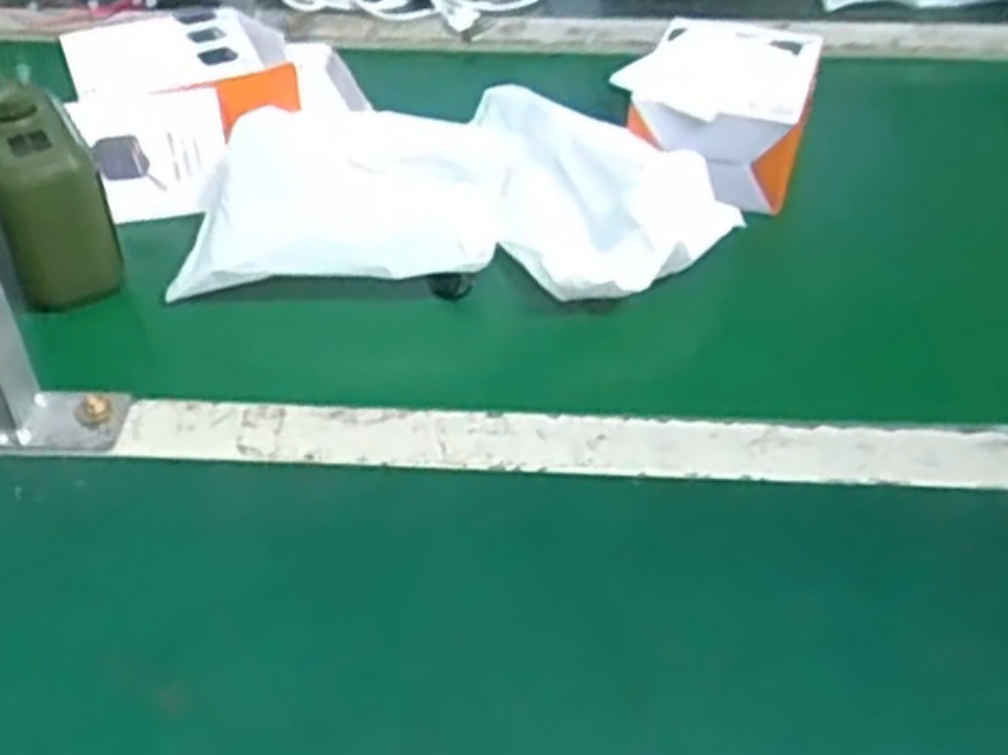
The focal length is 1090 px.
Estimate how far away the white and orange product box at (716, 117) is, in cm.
67.5
